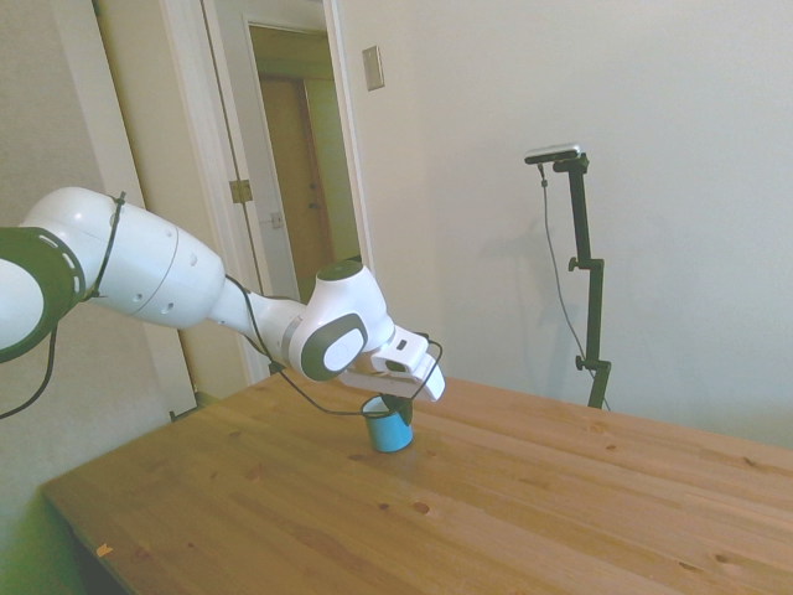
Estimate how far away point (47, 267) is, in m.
0.379
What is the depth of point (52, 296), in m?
0.379
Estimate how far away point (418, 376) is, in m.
0.751
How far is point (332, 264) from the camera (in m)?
0.727
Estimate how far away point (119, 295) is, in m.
0.473
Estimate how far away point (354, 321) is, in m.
0.686
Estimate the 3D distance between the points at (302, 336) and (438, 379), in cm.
23.5
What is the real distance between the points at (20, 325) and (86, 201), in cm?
13.8
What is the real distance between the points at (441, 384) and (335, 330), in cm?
21.6
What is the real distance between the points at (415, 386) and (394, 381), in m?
0.039
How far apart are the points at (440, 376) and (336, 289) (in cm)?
22.8
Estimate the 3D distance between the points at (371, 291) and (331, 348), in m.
0.104
